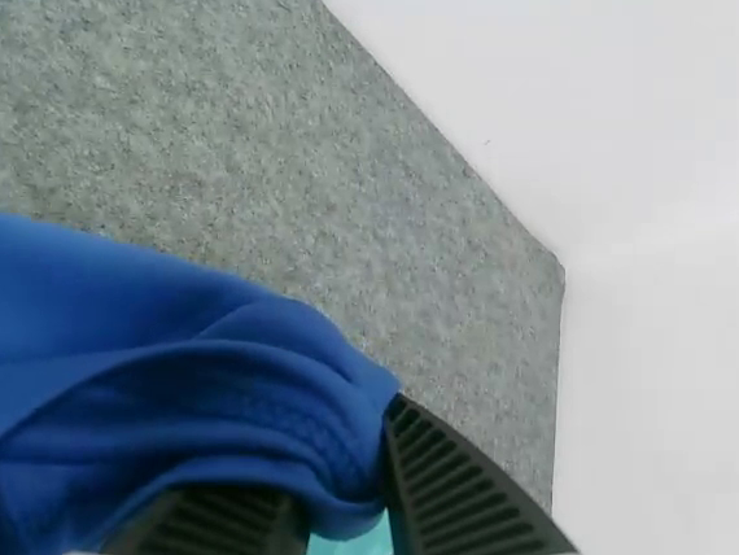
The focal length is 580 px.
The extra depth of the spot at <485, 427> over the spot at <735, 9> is 0.093 m.
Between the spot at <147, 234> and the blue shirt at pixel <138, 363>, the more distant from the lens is the spot at <147, 234>.
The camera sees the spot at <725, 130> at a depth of 0.440 m.
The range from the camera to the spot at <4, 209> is 0.248 m.
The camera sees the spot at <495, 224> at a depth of 0.548 m.
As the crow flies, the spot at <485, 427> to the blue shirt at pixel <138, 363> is 0.392 m.
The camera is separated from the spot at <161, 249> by 0.294 m.
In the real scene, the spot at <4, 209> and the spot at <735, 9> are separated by 0.428 m, point to point.
